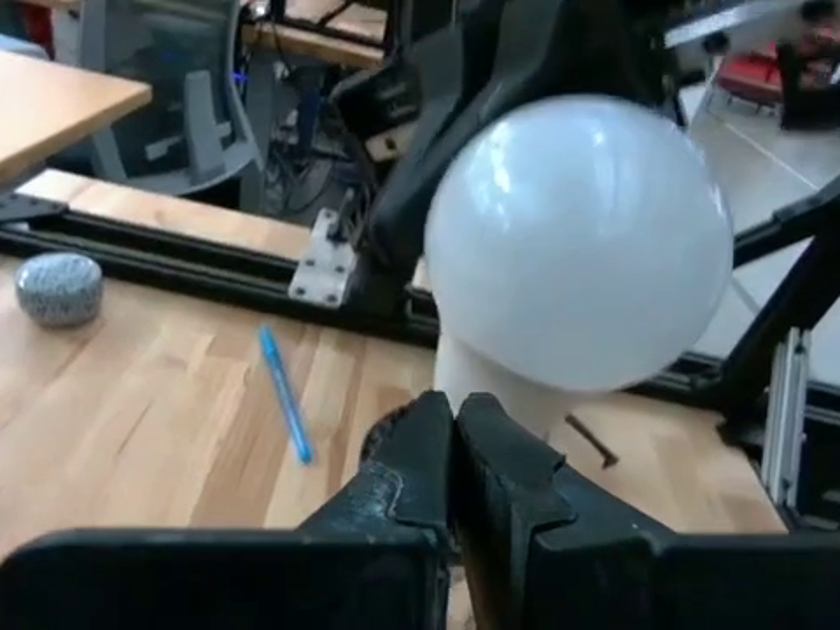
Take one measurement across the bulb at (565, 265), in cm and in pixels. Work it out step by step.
Real size ≈ 6.1 cm
Opposite edges: (485, 132), (635, 382)
Size in pixels = √((635 − 485)² + (382 − 132)²) = 292 px
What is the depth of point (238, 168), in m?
1.585
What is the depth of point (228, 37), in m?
1.488
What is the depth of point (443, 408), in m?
0.094
